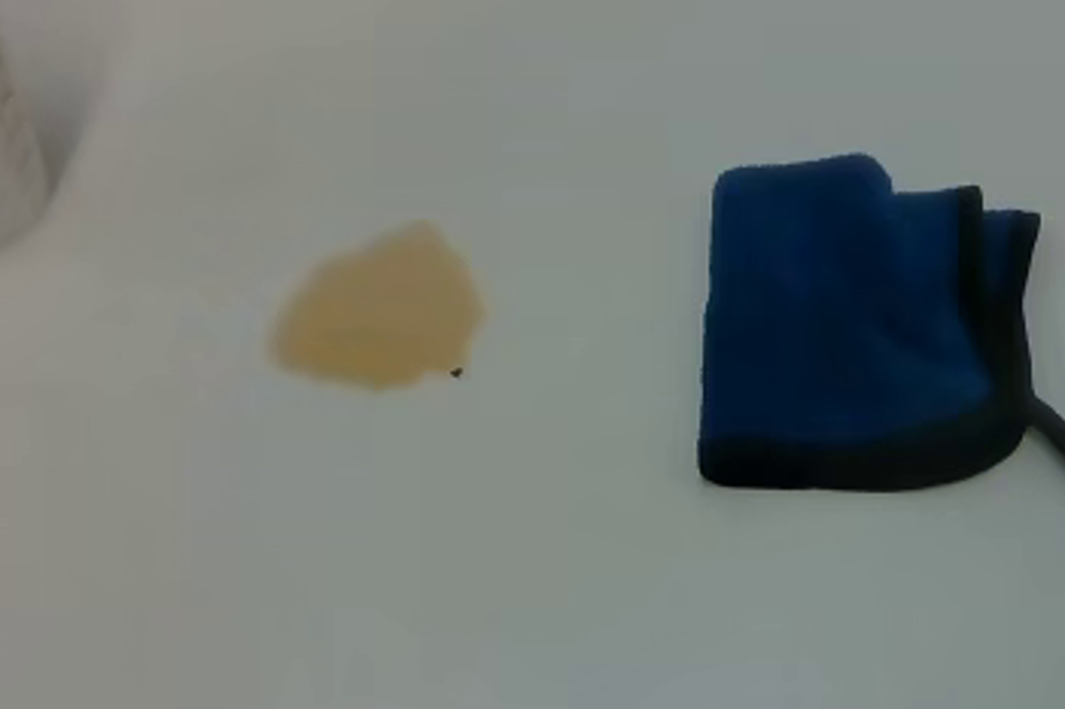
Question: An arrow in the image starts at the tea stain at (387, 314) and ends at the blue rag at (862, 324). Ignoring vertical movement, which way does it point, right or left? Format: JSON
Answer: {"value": "right"}

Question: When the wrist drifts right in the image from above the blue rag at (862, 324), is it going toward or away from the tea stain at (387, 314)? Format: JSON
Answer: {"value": "away from"}

